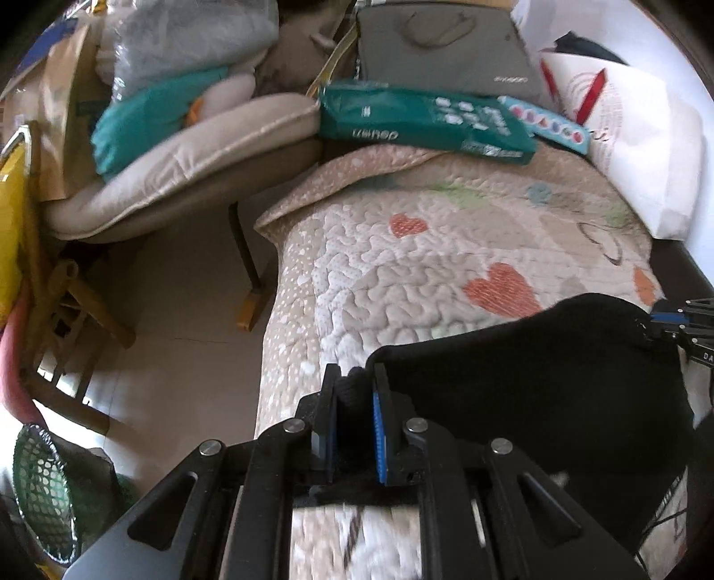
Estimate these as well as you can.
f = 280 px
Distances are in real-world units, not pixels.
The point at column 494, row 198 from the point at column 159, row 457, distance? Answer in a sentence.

They're about 79.3 centimeters apart.

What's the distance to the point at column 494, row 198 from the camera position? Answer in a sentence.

That's 35.7 centimeters.

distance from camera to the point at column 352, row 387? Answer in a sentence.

The camera is 11.9 centimeters from the point at column 352, row 387.

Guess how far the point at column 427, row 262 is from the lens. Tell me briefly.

26.4 centimeters or so.

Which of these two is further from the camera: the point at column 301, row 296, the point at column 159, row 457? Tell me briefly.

Probably the point at column 159, row 457.

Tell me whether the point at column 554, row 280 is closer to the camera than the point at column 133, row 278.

Yes.

